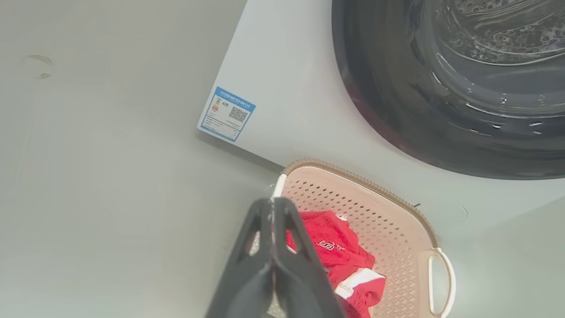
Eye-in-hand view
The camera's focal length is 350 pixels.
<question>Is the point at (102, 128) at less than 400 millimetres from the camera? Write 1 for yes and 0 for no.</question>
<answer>0</answer>
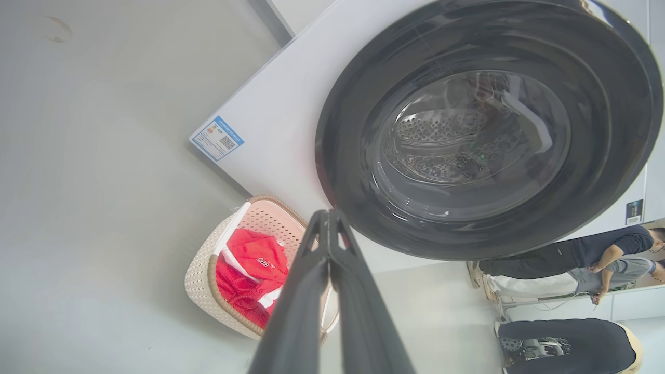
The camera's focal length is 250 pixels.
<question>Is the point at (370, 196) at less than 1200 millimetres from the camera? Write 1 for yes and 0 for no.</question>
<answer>1</answer>
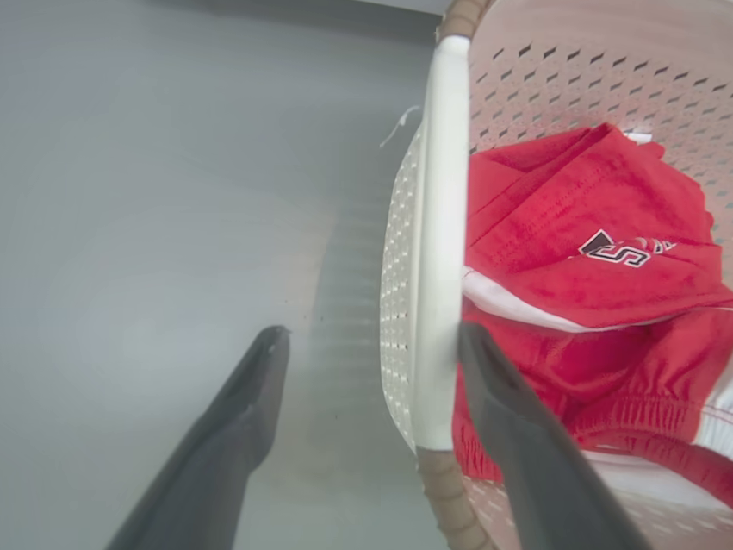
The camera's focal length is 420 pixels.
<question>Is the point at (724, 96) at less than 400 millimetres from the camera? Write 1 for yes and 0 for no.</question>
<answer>1</answer>
